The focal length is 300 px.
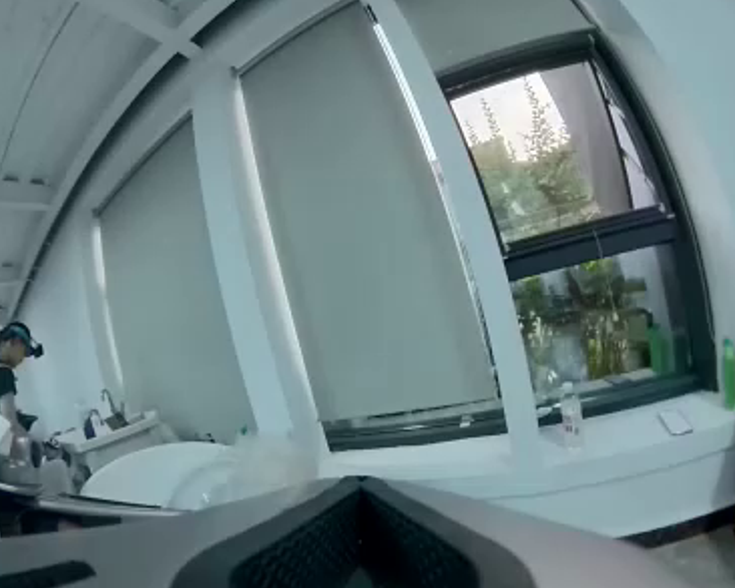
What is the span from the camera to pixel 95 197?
1.884 meters

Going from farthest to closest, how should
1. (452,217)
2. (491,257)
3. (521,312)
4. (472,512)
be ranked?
(521,312)
(452,217)
(491,257)
(472,512)

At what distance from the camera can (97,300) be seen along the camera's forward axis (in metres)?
1.893

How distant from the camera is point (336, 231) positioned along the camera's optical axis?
1.213m

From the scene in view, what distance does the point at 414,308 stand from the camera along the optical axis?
3.590 ft

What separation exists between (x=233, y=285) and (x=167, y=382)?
0.966 metres

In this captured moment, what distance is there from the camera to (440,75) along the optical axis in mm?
1089

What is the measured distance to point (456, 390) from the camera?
1.034m

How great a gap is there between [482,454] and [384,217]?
3.093 ft

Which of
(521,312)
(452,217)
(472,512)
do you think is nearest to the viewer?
(472,512)

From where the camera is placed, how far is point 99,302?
1.901 m

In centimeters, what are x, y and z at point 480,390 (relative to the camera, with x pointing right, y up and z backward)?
(40.6, -33.5, -100.2)

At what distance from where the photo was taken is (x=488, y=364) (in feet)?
3.267

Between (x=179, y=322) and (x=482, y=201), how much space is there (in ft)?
5.290

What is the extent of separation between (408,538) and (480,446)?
3.754 ft

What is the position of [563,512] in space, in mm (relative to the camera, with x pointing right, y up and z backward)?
(646, -685, -729)

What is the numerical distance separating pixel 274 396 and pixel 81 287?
6.654 ft

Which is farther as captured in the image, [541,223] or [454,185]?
[541,223]

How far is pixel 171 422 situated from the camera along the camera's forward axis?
1.609m

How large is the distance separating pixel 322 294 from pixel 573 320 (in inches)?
40.99

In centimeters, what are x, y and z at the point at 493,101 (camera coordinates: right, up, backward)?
(53.9, 84.4, -117.7)

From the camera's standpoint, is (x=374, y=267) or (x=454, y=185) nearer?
(x=454, y=185)

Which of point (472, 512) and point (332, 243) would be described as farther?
point (332, 243)
